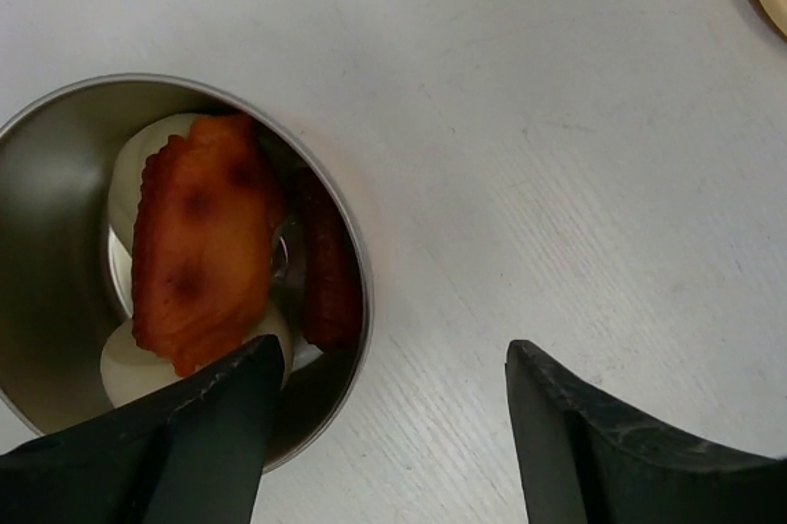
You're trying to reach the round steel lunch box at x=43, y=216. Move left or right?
left
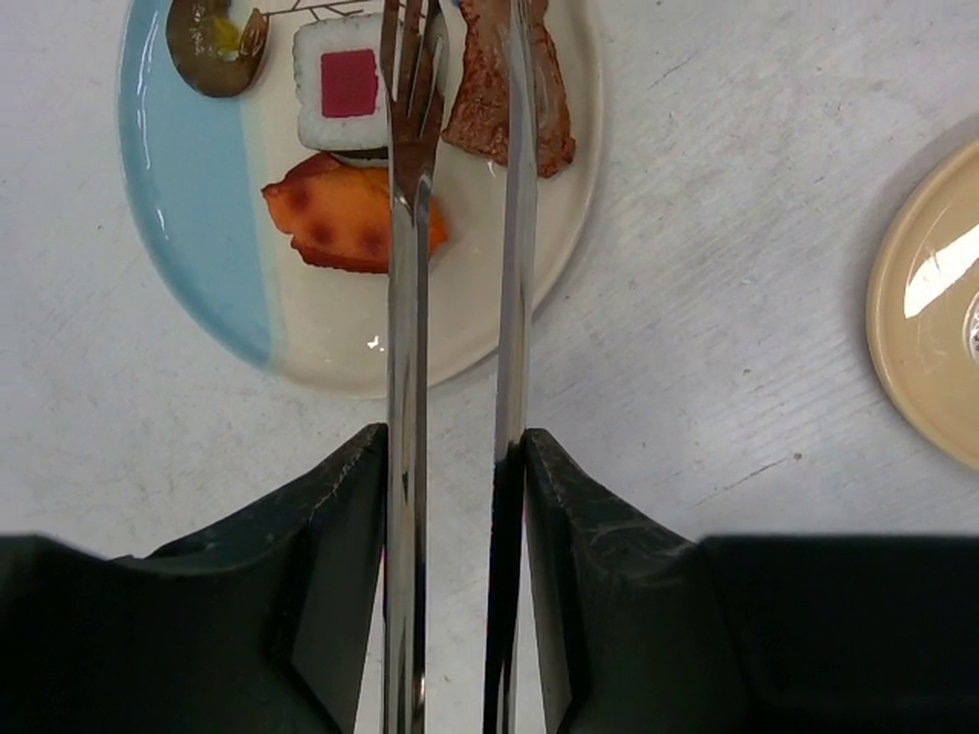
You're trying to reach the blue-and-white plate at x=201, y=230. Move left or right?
left
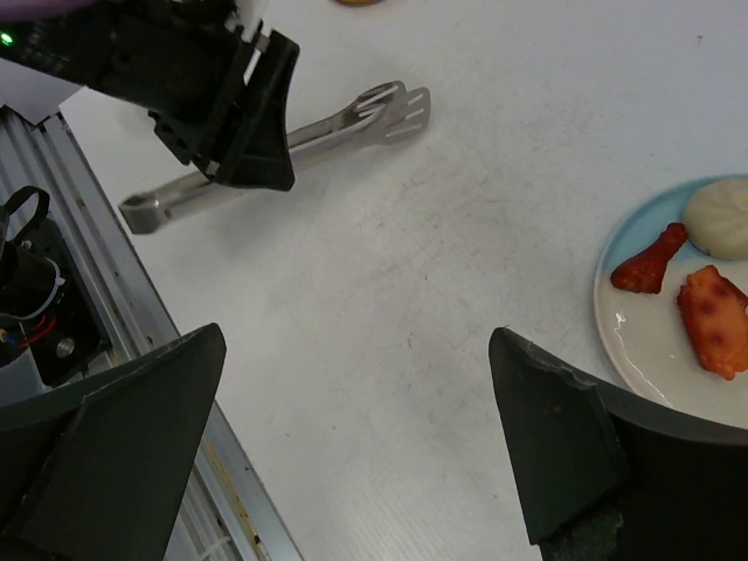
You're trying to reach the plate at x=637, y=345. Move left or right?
right
